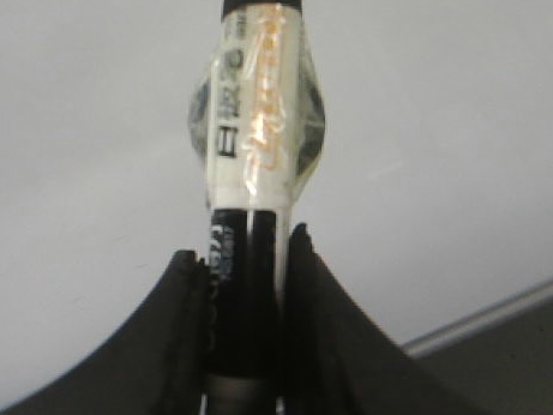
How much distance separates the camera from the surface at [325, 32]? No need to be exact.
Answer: 12 inches
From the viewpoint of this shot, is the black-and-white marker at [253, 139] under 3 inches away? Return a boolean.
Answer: false
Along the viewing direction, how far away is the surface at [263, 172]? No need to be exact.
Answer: 4 inches
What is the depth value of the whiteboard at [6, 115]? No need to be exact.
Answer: 12 inches
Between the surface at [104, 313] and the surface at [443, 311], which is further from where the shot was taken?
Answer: the surface at [443, 311]
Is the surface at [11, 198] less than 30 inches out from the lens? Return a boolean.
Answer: true
